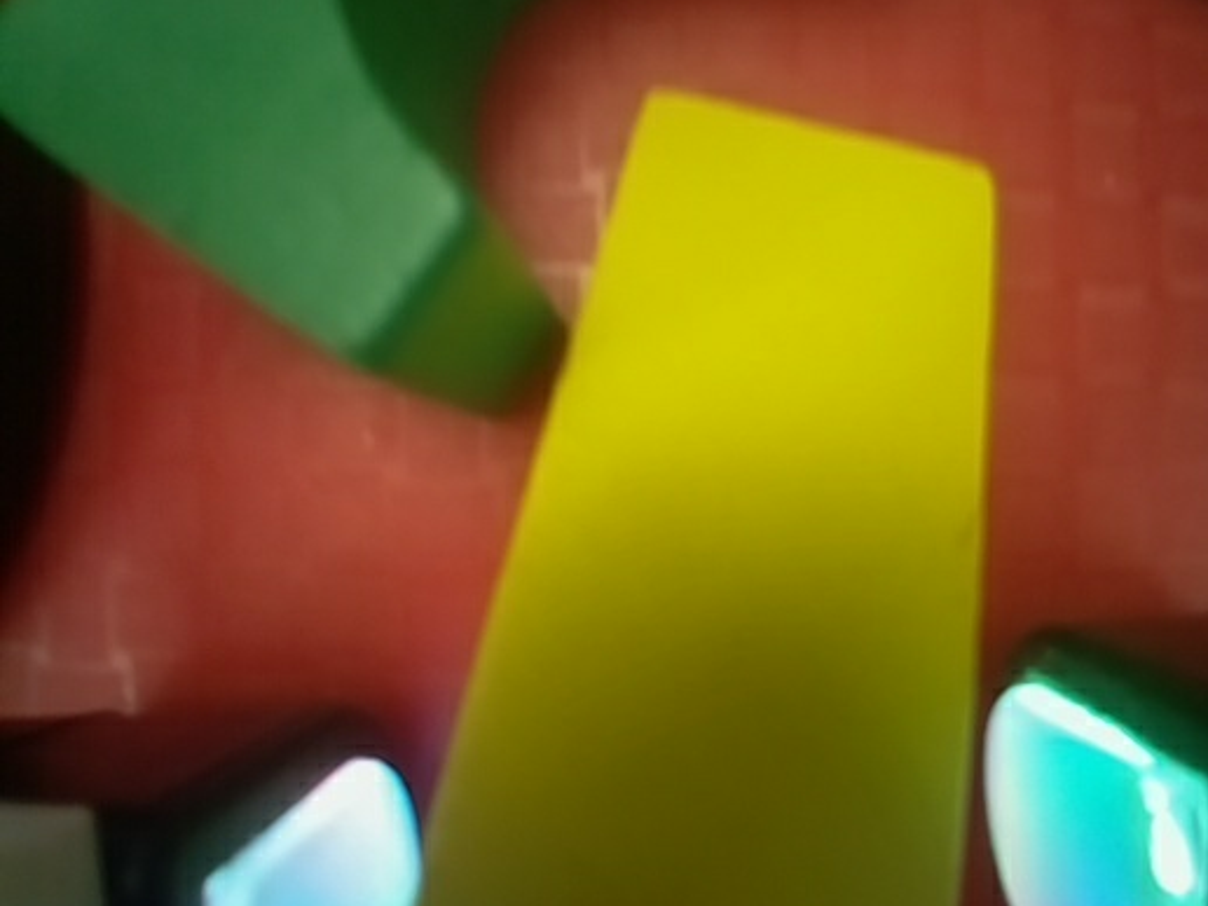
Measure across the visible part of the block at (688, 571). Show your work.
Real size ≈ 2.9 cm
Endpoints: (513, 547), (977, 613)
Size in pixels = √((977 − 513)² + (613 − 547)²) = 469 px
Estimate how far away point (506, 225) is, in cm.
6.4
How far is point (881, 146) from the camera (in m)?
0.06
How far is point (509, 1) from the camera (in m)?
0.06
